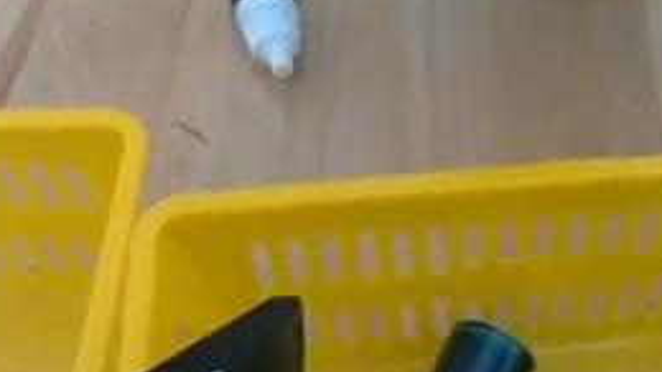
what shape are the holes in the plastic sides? narrow upright slots
Which object has the greater depth, pixel (617, 131) or pixel (609, 268)? Format: JSON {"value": "pixel (617, 131)"}
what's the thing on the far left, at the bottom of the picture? a yellow plastic basket
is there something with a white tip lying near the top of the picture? yes, there's one near the top, left of the middle.
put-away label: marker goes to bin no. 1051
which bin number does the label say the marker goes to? bin no. 1051
depth of pixel (530, 141)
In mm, please. No need to be exact. Format: JSON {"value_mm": 221}
ok so pixel (413, 355) and the yellow basket located at (212, 222), which one is further away from the camera in this shot
Format: JSON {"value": "pixel (413, 355)"}
